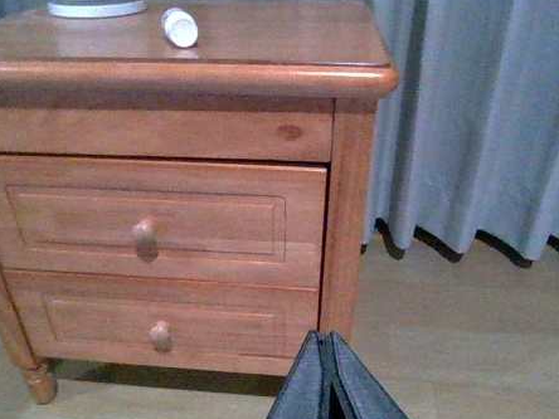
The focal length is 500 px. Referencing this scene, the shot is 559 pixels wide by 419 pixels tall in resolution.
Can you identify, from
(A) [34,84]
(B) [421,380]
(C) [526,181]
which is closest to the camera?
(A) [34,84]

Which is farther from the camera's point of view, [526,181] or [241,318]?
[526,181]

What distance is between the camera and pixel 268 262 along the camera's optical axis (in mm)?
545

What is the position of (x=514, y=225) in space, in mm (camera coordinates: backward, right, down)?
(-1034, 486, 35)

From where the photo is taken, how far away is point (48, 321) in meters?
0.623

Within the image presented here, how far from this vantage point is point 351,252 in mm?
528

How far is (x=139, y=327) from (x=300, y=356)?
1.864 feet

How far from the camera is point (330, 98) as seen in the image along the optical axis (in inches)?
17.68

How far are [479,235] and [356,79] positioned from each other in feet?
2.675

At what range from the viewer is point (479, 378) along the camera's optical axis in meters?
0.775

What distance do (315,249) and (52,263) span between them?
0.304 m

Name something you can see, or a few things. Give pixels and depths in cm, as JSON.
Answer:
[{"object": "drawer", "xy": [64, 218], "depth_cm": 54.0}]

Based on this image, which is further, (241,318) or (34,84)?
(241,318)

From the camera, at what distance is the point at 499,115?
2.912 feet

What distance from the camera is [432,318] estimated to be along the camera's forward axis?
892 millimetres

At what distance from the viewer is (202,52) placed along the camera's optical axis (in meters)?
0.467

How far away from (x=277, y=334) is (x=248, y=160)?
0.224m

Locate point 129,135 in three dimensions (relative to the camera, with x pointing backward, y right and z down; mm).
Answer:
(-484, -144, -71)
